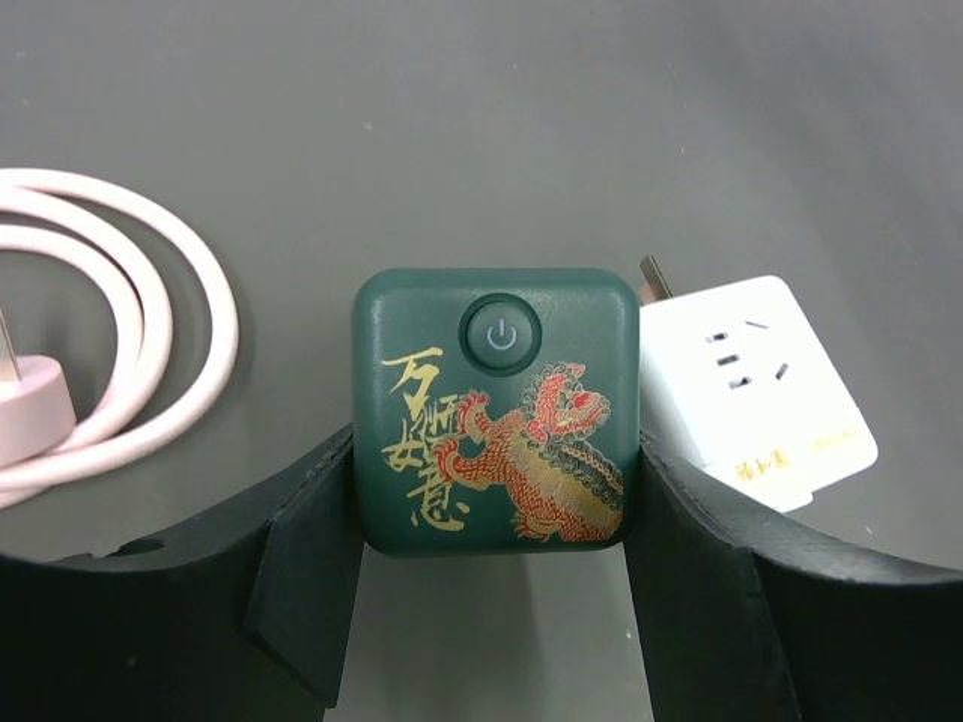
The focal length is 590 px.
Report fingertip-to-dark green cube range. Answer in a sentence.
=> The distance separating the dark green cube from the fingertips is 4.0 centimetres.
